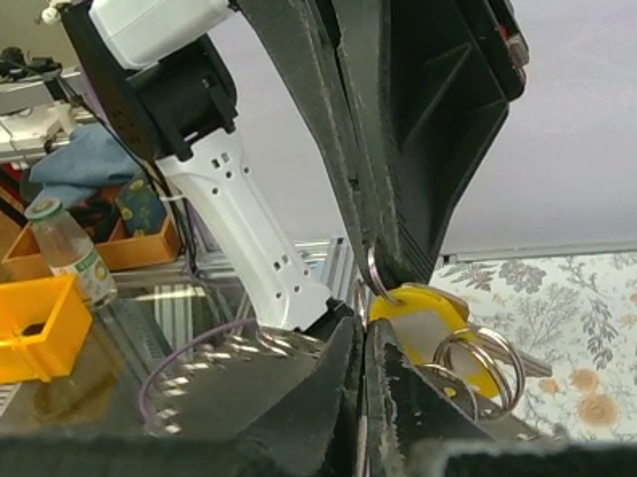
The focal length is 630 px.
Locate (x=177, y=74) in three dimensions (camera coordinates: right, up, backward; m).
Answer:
(-0.109, 0.128, -0.506)

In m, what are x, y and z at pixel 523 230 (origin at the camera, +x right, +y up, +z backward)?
(0.291, 0.012, -0.875)

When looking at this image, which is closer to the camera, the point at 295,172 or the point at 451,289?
the point at 451,289

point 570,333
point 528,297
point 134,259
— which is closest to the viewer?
point 570,333

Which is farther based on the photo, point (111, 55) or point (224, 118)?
point (224, 118)

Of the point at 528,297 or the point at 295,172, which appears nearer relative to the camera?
the point at 528,297

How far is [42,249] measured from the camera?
873mm

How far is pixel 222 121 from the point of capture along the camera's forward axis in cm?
53.7

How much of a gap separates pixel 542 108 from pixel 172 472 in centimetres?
79.9

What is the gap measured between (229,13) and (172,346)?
54.9cm

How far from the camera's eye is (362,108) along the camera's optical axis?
15.9 cm

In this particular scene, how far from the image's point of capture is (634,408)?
604 mm

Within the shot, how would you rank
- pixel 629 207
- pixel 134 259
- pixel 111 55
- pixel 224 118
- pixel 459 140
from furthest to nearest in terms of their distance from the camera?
1. pixel 134 259
2. pixel 629 207
3. pixel 224 118
4. pixel 111 55
5. pixel 459 140

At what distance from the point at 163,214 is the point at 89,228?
111mm

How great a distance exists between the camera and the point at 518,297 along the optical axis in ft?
2.498

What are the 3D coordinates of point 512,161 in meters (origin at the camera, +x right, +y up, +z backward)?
(0.255, 0.102, -0.812)

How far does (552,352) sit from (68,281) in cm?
61.9

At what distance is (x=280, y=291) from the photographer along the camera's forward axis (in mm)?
573

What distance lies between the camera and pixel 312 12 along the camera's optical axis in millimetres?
167

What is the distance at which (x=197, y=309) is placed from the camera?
885 mm

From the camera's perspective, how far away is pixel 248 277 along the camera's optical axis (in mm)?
570

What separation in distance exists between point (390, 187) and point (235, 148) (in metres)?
0.412

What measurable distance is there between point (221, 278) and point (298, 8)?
2.552ft
